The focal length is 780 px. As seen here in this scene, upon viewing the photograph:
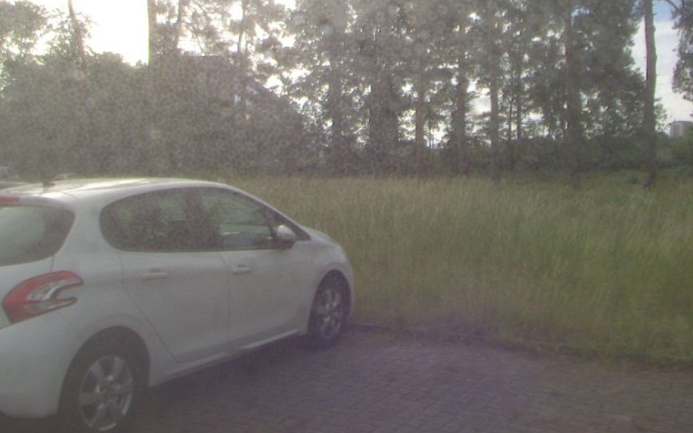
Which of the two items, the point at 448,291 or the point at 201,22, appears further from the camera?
the point at 201,22

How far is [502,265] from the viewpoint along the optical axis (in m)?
8.86

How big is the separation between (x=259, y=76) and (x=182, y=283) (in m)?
52.5

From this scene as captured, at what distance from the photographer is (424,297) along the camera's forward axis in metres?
7.78

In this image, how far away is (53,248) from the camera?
4405mm

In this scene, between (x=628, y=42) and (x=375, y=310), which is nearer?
(x=375, y=310)

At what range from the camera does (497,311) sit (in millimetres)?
7210

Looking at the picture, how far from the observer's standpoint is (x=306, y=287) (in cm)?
638

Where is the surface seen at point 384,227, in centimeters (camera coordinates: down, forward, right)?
(15, 1139, 55)

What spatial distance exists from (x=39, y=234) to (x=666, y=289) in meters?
5.79

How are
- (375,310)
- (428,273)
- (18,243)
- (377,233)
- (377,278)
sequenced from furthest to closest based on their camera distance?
1. (377,233)
2. (428,273)
3. (377,278)
4. (375,310)
5. (18,243)

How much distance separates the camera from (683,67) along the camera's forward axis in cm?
4409

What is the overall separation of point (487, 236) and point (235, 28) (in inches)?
2054

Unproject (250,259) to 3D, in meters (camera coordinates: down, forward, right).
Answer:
(0.30, 5.69, -0.70)

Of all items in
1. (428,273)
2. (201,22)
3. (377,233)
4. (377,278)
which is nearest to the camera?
(377,278)

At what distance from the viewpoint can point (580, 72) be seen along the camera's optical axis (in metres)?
55.8

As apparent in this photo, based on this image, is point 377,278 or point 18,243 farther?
point 377,278

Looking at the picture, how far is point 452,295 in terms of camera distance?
7.57m

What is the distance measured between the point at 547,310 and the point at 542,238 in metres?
3.46

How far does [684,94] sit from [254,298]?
143 ft

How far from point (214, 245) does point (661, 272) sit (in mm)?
4613

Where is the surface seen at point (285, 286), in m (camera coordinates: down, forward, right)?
(0.52, 6.11, -0.47)

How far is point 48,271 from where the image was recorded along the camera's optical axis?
14.3 feet
